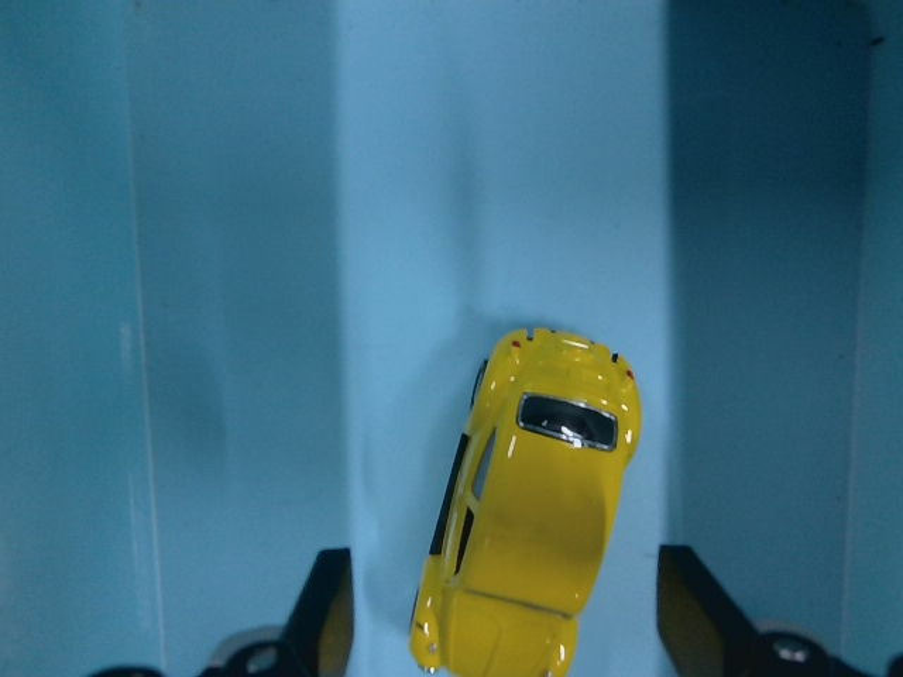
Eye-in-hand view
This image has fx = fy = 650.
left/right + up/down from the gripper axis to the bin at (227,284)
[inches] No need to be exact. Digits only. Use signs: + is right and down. -3, -3
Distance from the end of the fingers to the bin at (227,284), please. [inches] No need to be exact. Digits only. 4
